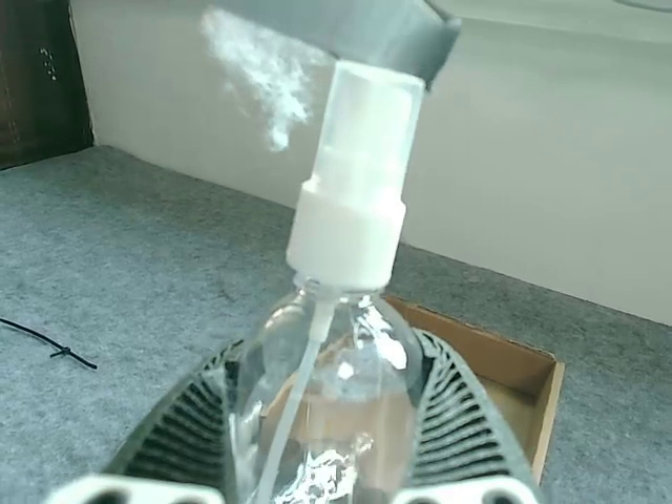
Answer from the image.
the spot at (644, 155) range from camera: 400 millimeters
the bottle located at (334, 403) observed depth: 100 millimeters
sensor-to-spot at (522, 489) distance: 73 millimeters
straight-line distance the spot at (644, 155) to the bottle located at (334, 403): 409 millimeters
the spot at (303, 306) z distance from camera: 105 millimeters
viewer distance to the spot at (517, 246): 488 millimeters
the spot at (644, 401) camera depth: 363 millimeters
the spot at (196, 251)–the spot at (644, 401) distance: 426 millimeters
